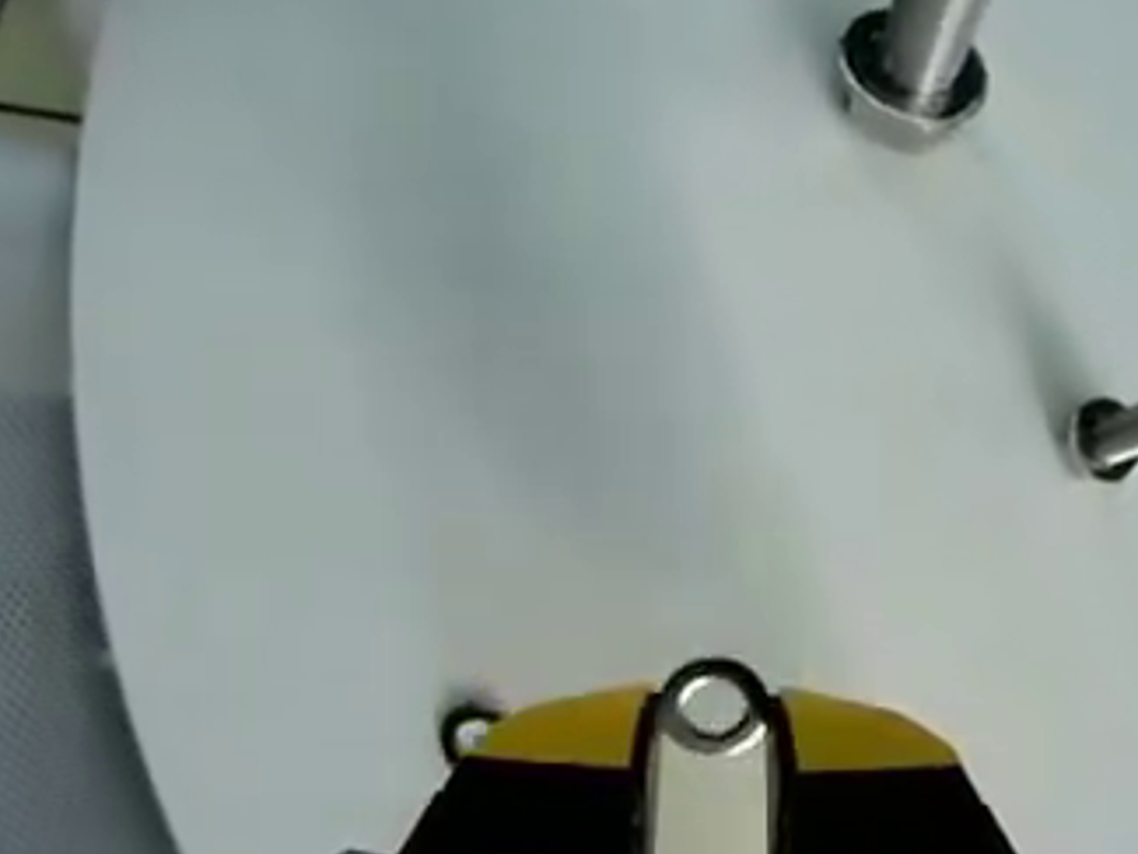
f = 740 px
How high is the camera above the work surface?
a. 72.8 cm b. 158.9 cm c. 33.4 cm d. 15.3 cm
d.
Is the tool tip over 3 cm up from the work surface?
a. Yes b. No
b.
